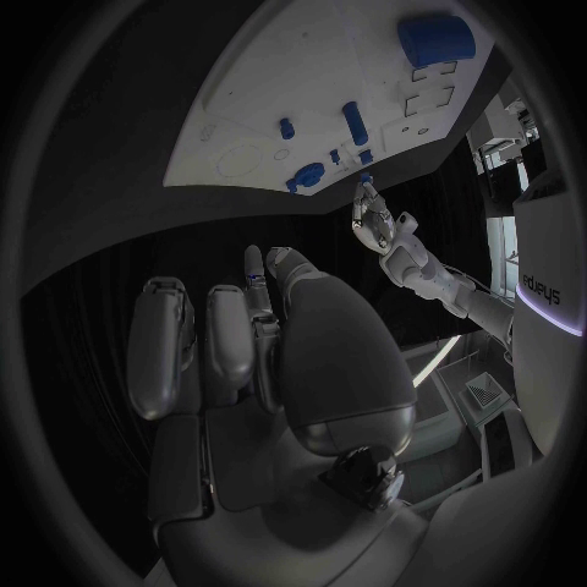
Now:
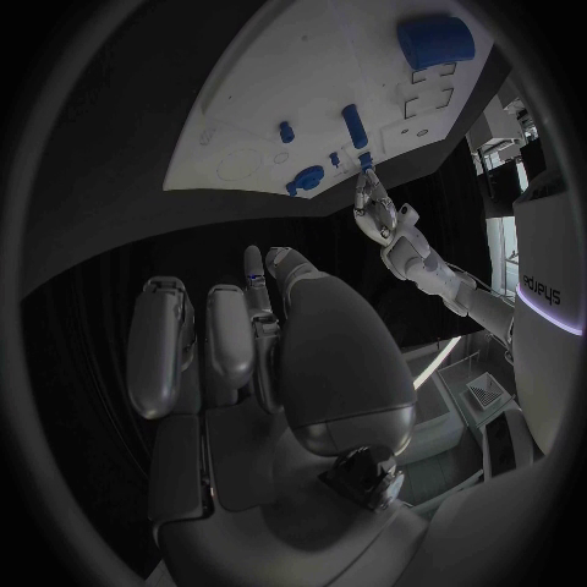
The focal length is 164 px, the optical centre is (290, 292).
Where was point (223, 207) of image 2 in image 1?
[223, 203]
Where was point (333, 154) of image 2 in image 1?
[333, 151]
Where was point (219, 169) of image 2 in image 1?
[219, 165]
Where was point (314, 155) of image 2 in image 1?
[315, 152]
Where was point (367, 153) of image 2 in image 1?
[367, 150]
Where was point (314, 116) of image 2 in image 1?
[315, 113]
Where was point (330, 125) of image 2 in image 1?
[331, 122]
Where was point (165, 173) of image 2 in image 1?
[165, 169]
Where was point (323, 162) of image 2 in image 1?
[323, 159]
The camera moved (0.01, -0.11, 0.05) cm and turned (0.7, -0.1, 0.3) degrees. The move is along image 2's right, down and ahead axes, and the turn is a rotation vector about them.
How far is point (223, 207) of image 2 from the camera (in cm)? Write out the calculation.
Same point in image 1: (223, 203)
Lens distortion: too large to triangulate
Depth by eye ≈ 30.0 cm
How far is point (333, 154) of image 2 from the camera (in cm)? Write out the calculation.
Same point in image 1: (333, 151)
Lens distortion: too large to triangulate
Depth by eye ≈ 23.8 cm
